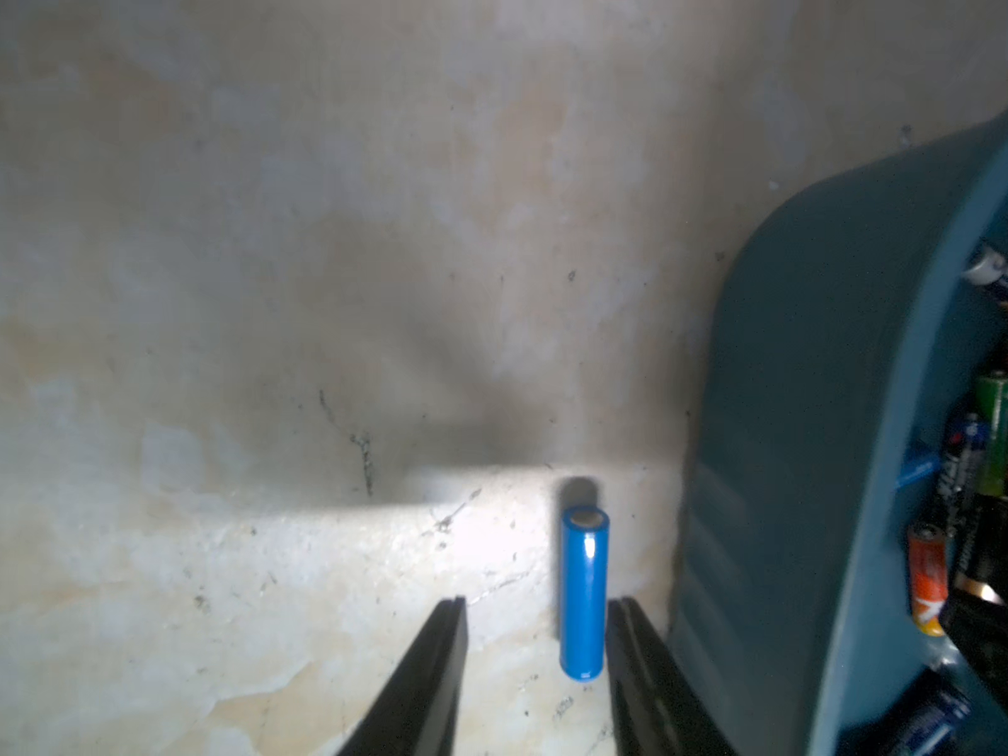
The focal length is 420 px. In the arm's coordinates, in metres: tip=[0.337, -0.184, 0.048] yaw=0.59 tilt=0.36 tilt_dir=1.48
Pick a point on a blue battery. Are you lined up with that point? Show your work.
Blue battery: pixel (585, 589)
Going straight down, the gripper lands at: (524, 536)
Error right in the image ≈ 0.015 m
Error up in the image ≈ -0.011 m
Image right, in the arm's axes = (cos(yaw), sin(yaw)) = (cos(0.59), sin(0.59)) = (0.831, 0.556)
Image up, in the arm's axes = (-sin(yaw), cos(yaw)) = (-0.556, 0.831)
Move = error right × image right + error up × image up = 0.015 × (0.831, 0.556) + (-0.011) × (-0.556, 0.831) = (0.019, -0.001) m
Target = tip + move = (0.337, -0.184) + (0.019, -0.001) = (0.356, -0.185) m
Distance to move = √(0.019² + (-0.001)²) = 0.019 m
Lined up (within 0.02 m)? 0.019 < 0.02, so yes
